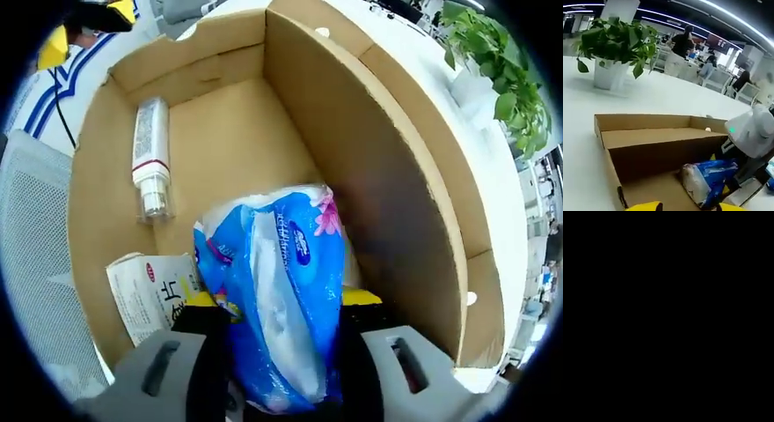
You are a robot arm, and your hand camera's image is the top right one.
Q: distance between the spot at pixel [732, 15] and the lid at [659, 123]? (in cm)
Roughly 445.2 centimeters.

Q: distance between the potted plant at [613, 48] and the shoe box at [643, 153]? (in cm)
Roughly 38.1 centimeters.

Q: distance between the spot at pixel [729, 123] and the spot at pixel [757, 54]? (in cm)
Roughly 616.5 centimeters.

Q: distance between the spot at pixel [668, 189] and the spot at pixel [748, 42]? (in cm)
Roughly 630.2 centimeters.

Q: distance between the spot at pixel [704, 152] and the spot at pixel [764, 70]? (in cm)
Roughly 600.4 centimeters.

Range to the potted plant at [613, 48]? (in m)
0.447 meters, roughly.

